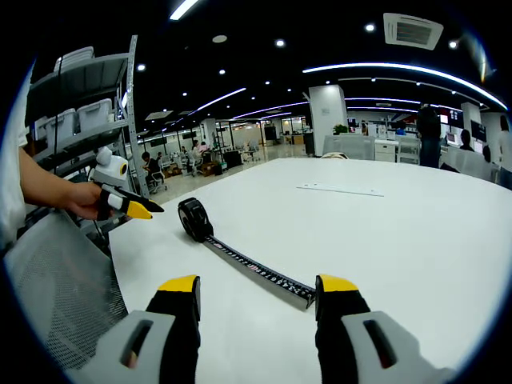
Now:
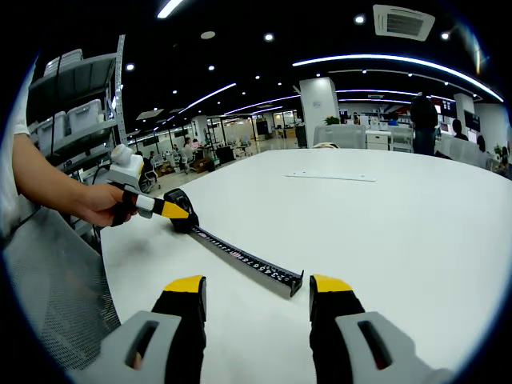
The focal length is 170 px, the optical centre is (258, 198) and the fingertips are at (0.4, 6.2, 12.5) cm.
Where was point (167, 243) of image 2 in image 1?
[181, 251]
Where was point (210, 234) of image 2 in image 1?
[225, 245]
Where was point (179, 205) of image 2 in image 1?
[195, 215]
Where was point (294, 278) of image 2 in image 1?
[310, 291]
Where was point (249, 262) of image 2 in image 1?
[266, 275]
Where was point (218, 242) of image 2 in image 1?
[234, 253]
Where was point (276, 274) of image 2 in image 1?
[293, 288]
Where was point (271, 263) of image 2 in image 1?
[288, 277]
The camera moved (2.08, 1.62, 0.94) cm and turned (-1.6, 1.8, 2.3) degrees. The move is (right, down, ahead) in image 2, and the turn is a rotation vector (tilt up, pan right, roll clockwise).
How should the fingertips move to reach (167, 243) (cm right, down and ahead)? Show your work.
Match in image 1: (181, 251)
Lens distortion: too large to triangulate
Depth by eye ≈ 30.1 cm
Right of the camera ≈ -18.5 cm
Down from the camera ≈ 9.2 cm
From the fingertips = (right, down, depth) - fingertips = (-18.5, 9.2, 30.1) - (0.4, 6.2, 12.5) = (-18.9, 3.0, 17.6) cm
Between the fingers? no
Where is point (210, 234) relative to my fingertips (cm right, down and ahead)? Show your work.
Match in image 1: (225, 245)
Lens distortion: too large to triangulate
Depth by eye ≈ 29.8 cm
Right of the camera ≈ -8.9 cm
Down from the camera ≈ 6.6 cm
From the fingertips = (right, down, depth) - fingertips = (-8.9, 6.6, 29.8) - (0.4, 6.2, 12.5) = (-9.3, 0.4, 17.3) cm
Between the fingers? no
